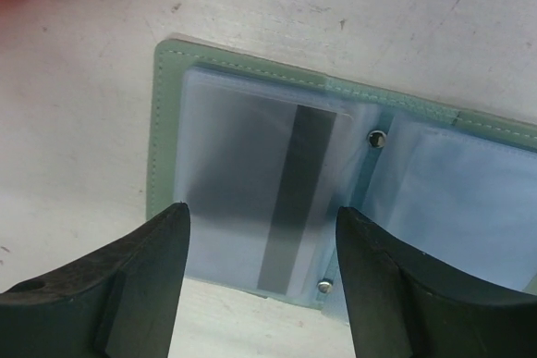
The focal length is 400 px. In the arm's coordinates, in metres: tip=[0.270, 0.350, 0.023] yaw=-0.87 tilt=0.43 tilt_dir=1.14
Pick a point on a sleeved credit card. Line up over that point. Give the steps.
Sleeved credit card: at (245, 181)
Going straight down, the gripper lands at: (262, 205)
Error right in the picture ≈ -0.006 m
Error up in the picture ≈ 0.009 m
Picture right, in the arm's axes = (cos(yaw), sin(yaw)) = (cos(-0.87), sin(-0.87)) = (0.645, -0.764)
Picture up, in the arm's axes = (-sin(yaw), cos(yaw)) = (0.764, 0.645)
Move = error right × picture right + error up × picture up = -0.006 × (0.645, -0.764) + 0.009 × (0.764, 0.645) = (0.003, 0.010) m
Target = tip + move = (0.270, 0.350) + (0.003, 0.010) = (0.273, 0.360) m
Length of the move = √(0.003² + 0.010²) = 0.010 m
Lined up before moving (within 0.02 m)? 0.010 < 0.02, so yes
